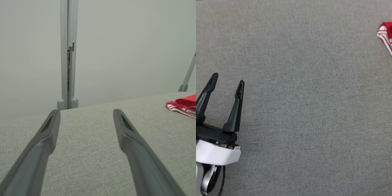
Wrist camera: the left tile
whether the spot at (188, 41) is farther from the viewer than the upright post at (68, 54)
yes

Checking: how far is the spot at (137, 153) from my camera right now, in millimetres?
69 mm

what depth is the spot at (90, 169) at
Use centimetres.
17.4 cm

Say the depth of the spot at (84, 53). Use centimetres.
62.0 cm

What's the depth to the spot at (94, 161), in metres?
0.187 m

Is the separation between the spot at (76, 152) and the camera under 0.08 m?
no

